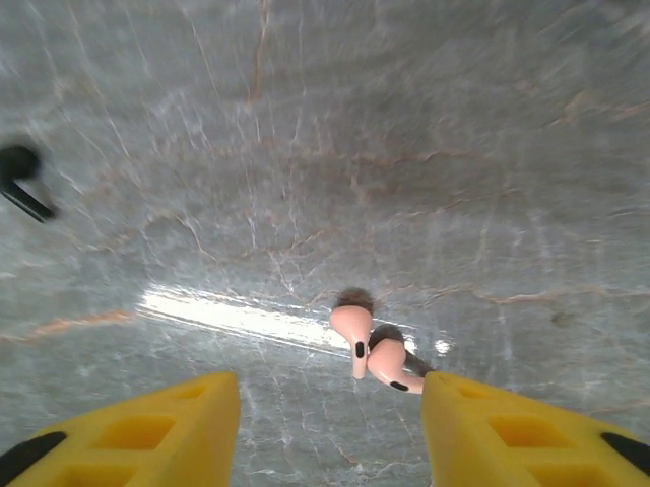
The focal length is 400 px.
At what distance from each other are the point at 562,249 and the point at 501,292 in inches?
1.03

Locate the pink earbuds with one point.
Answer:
(387, 360)

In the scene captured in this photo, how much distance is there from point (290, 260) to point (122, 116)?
0.09m

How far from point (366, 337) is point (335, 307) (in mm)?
18

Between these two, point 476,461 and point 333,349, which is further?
point 333,349

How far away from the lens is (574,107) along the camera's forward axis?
130mm

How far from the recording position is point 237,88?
143mm

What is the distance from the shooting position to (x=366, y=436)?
0.17 meters

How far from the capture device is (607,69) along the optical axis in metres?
0.13

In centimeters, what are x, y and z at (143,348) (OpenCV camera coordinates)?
(-8.4, 4.9, 17.8)

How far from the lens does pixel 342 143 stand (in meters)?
0.14

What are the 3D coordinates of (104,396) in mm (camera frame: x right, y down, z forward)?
(-108, 75, 188)

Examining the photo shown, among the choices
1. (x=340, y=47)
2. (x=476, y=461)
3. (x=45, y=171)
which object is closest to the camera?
(x=476, y=461)

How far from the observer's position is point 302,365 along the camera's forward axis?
0.554 feet

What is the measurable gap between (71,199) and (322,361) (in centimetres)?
12.5

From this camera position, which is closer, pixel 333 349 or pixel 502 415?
pixel 502 415

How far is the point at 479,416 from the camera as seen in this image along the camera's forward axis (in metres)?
0.07

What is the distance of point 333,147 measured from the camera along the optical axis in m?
0.14
